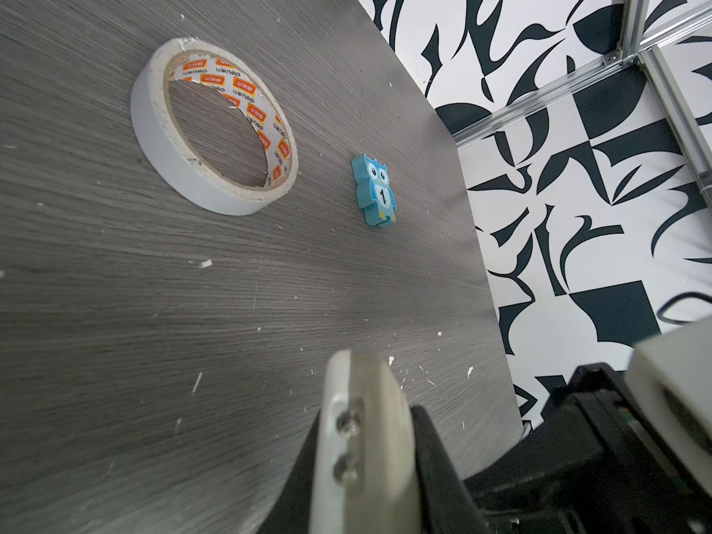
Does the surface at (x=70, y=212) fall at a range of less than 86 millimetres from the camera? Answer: no
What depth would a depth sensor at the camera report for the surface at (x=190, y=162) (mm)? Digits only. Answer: 149
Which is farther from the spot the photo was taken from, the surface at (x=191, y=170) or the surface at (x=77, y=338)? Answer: surface at (x=191, y=170)
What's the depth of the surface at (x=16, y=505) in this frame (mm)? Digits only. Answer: 103
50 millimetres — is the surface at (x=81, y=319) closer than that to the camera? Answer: no
